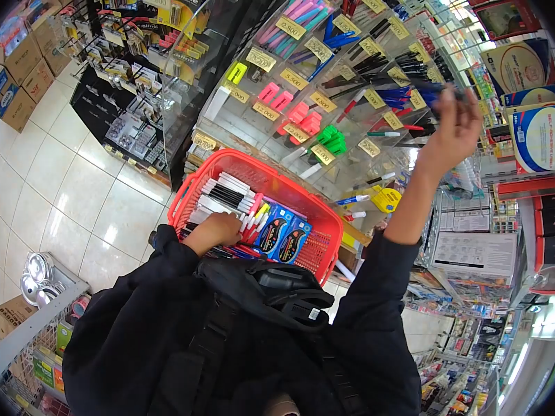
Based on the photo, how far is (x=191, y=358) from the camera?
0.15 metres

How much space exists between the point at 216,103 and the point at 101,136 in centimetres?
94.1

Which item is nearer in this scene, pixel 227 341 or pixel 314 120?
pixel 227 341

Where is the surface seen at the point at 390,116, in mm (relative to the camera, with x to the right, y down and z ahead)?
(243, -195, 382)

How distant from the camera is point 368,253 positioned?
367 millimetres

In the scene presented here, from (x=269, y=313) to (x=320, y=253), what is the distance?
0.34 m

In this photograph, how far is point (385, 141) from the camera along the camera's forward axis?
19.06 inches

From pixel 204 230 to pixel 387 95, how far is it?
18.44 inches

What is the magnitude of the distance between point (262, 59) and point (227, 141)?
20.0 centimetres

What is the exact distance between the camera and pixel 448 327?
3.48 m

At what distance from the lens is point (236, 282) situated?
0.29 m

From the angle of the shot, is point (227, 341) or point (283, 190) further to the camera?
point (283, 190)

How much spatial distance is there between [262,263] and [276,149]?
0.31 metres

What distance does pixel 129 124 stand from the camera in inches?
37.16

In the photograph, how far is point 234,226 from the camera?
17.93 inches

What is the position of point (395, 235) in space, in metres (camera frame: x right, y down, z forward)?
(0.190, 0.044, 0.305)

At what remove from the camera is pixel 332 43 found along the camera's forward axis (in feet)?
1.02

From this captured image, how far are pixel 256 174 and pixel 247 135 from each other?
5.13 inches

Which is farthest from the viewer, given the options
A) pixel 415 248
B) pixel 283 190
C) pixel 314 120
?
pixel 283 190

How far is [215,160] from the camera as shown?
42.5 cm

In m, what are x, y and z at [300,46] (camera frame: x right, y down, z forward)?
(0.045, -0.303, 0.316)

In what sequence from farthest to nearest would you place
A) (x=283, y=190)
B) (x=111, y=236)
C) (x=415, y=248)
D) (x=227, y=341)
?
(x=111, y=236) > (x=283, y=190) > (x=415, y=248) > (x=227, y=341)
